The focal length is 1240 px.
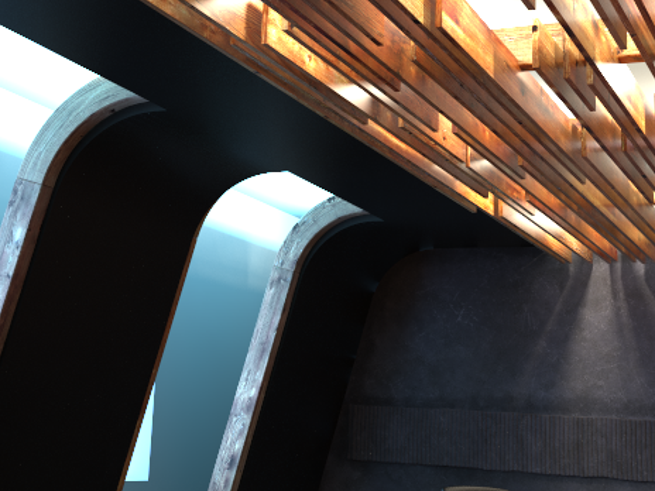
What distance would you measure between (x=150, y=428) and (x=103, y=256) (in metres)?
3.04

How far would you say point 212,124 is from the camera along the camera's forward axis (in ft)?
21.6

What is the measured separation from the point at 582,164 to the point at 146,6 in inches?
115

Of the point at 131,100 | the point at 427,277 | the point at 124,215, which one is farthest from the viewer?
the point at 427,277

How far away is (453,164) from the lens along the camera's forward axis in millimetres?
6792

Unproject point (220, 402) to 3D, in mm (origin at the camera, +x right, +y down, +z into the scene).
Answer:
(-926, 1344, 10862)

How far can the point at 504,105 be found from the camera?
218 inches

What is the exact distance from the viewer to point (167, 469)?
9986 mm

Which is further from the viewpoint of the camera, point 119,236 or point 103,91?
point 119,236

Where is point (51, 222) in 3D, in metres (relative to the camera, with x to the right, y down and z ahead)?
(-1.46, -0.12, 6.51)

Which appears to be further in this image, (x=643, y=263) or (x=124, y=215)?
(x=643, y=263)

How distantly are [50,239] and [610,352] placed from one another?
17.0 ft

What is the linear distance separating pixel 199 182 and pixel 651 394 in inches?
169

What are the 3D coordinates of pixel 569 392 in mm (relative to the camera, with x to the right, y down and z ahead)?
(1876, 1130, 10189)

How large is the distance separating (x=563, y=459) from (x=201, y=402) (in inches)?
115

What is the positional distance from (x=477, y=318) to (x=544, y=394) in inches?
31.3

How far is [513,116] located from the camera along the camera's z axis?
573 cm

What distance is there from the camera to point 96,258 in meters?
6.98

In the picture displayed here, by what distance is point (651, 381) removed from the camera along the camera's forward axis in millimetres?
9975

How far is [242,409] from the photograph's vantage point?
9.41m

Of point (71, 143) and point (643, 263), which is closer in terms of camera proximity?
point (71, 143)

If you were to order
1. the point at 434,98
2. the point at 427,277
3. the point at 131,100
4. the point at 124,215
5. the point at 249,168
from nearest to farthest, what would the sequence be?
the point at 434,98, the point at 131,100, the point at 124,215, the point at 249,168, the point at 427,277

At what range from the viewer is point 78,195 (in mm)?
6660
